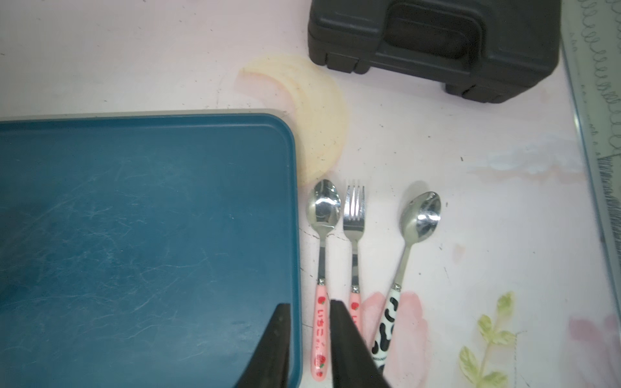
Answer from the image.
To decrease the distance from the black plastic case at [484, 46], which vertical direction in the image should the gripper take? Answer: up
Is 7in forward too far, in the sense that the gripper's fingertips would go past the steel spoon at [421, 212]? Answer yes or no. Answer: yes
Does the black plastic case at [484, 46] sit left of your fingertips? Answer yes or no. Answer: no
